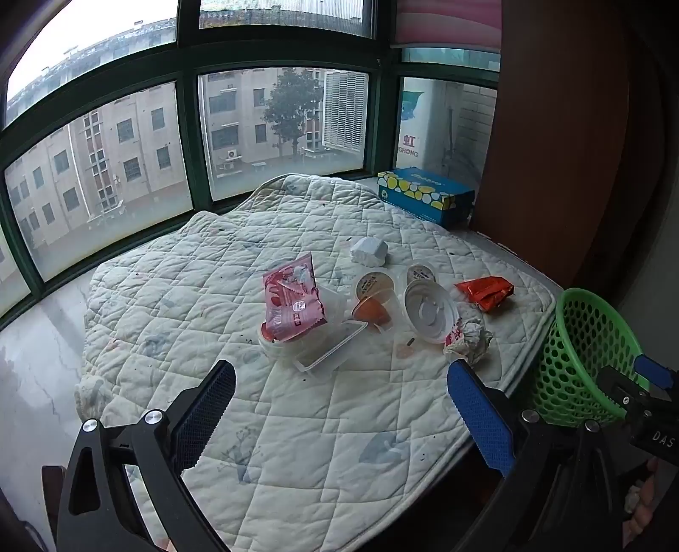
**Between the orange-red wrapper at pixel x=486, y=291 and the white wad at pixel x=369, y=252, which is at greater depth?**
white wad

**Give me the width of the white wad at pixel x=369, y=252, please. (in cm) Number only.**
6.5

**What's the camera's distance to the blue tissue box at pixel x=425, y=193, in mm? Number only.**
564

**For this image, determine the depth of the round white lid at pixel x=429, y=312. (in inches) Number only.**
13.7

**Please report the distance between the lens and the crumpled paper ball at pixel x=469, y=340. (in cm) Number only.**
27.9

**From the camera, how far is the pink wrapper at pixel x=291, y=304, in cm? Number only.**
31.1

